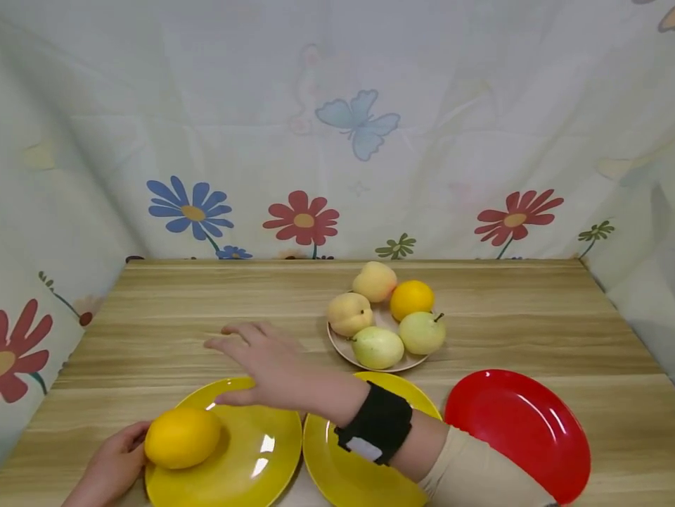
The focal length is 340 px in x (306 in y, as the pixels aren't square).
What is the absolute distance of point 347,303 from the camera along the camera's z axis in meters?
0.579

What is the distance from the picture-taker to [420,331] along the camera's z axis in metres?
0.534

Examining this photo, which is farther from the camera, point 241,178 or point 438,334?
point 241,178

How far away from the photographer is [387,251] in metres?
0.750

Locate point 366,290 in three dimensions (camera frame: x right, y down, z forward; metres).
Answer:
(0.053, 0.073, 0.619)

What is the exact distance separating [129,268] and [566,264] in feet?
3.133

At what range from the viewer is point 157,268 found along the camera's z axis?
29.80 inches

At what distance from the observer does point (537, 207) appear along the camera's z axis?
63.9 centimetres

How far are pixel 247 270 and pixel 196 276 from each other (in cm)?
10.2

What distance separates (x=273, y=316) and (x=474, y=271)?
436mm

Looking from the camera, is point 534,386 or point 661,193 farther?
point 661,193

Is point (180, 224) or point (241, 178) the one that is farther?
point (180, 224)

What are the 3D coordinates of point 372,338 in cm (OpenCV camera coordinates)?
(5.5, 14.6, 53.7)

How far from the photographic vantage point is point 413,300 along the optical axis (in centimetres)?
59.9

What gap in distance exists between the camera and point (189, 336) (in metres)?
0.628

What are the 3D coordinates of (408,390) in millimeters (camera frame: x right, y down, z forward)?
(106, 228, 514)

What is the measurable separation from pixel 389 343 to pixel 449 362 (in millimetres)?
128

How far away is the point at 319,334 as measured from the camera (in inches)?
24.58

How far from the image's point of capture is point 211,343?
0.411 meters

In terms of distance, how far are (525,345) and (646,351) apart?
207mm

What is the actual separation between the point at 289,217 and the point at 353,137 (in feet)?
0.727
